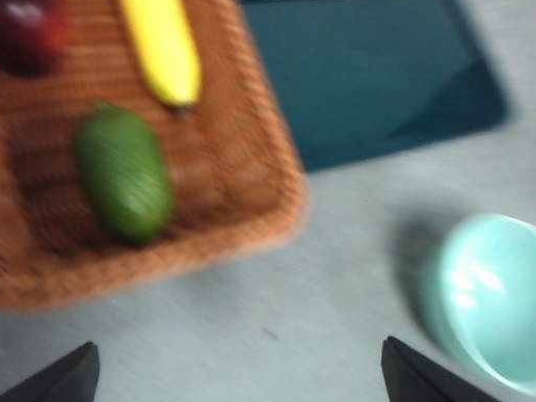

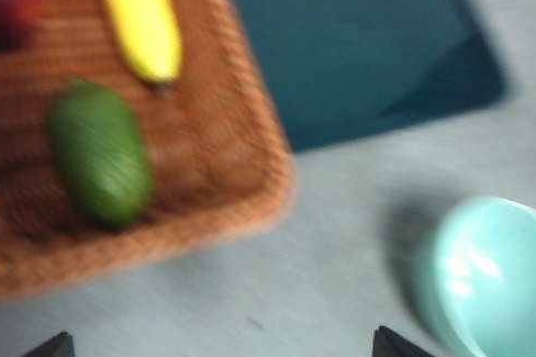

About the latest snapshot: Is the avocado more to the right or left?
Left
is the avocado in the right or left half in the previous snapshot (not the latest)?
Left
